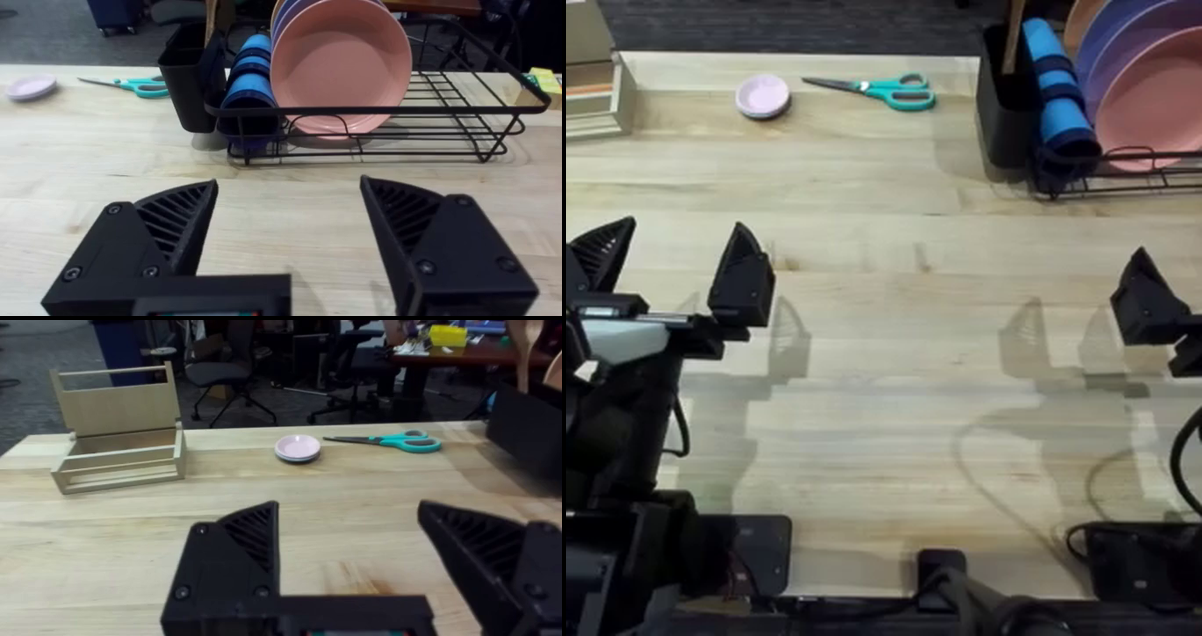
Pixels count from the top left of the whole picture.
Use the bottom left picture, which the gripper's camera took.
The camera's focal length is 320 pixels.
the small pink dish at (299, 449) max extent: 8 centimeters
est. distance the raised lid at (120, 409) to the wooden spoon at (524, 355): 63 centimeters
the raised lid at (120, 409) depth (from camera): 55 centimeters
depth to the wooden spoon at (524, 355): 45 centimeters
